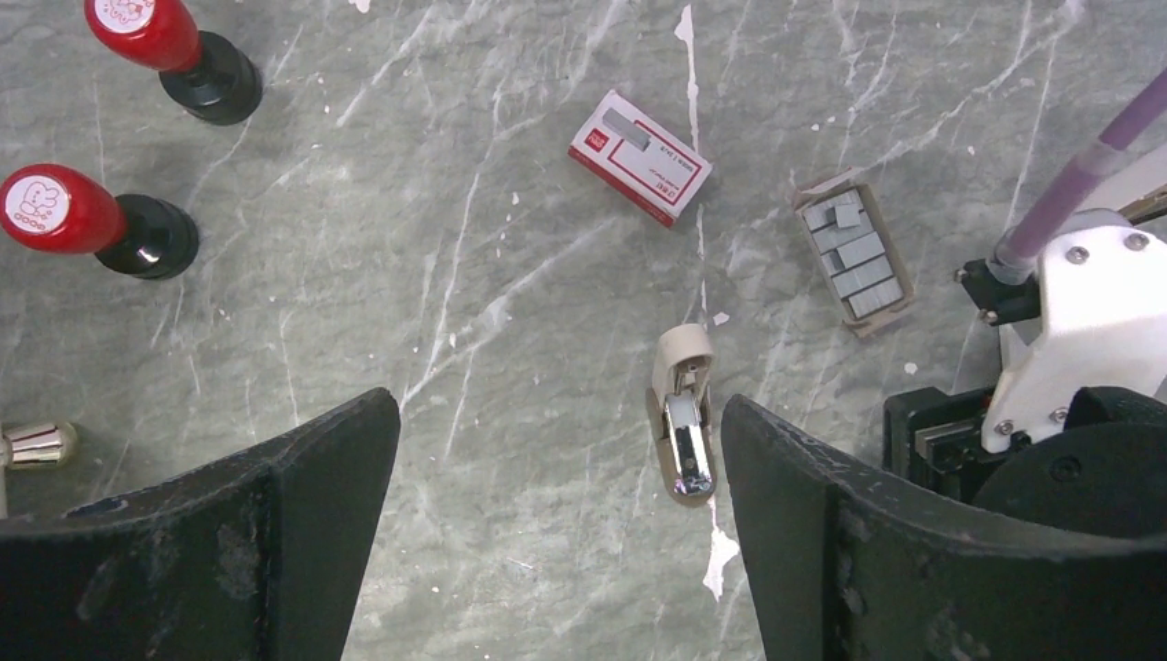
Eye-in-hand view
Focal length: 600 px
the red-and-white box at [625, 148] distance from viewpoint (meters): 0.310
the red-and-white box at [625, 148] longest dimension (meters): 0.068
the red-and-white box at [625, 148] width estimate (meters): 0.040
